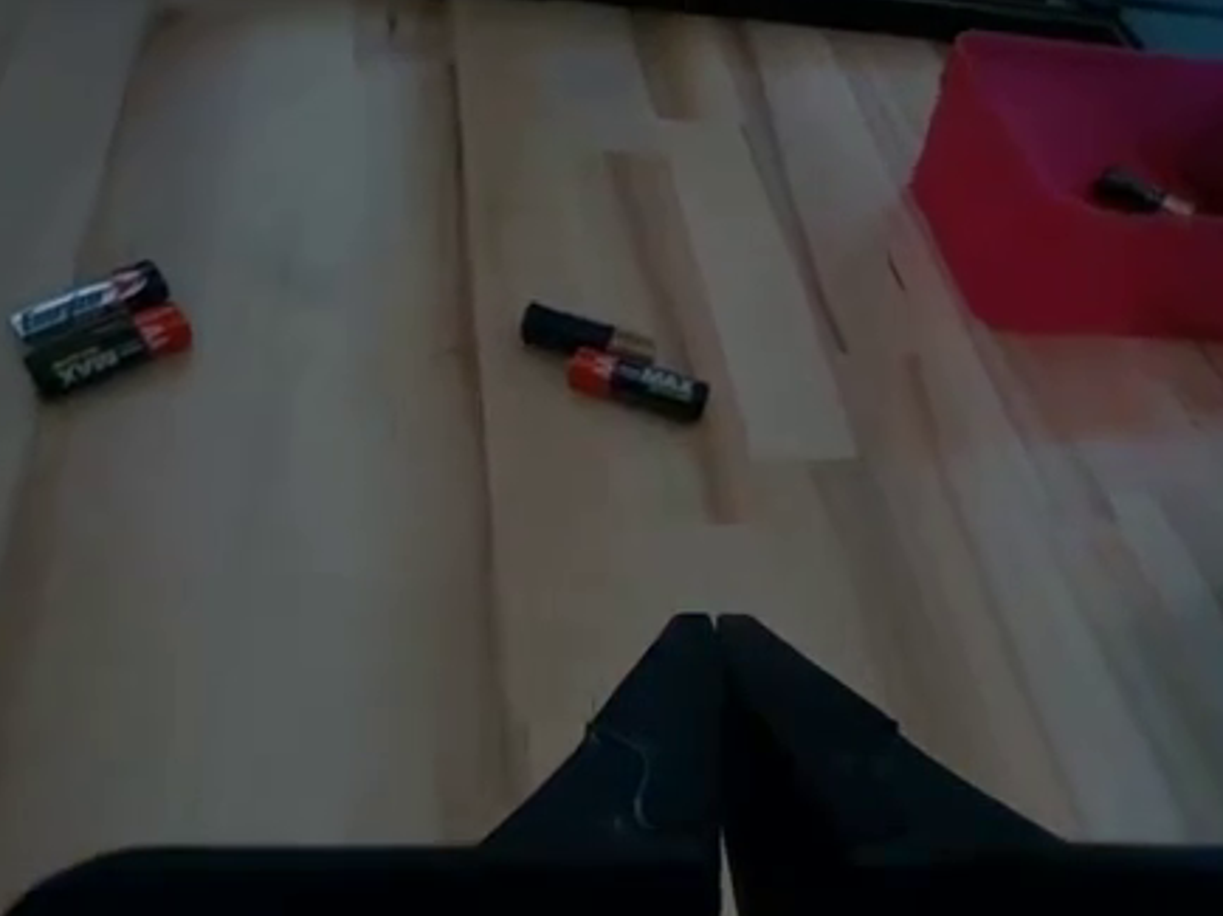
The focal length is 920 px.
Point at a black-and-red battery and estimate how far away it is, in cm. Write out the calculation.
Pixel: (111, 325)
Edges: (23, 361), (172, 301)
Span in the image = sqrt((172 - 23)**2 + (361 - 301)**2) = 161 px
Actual span ~ 4.8 cm
Depth = focal length * actual span / span in the image = 920 * 4.8 / 161 = 27.4 cm
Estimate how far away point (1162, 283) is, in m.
0.373
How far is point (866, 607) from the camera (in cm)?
29.4
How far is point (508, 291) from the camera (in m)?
0.348
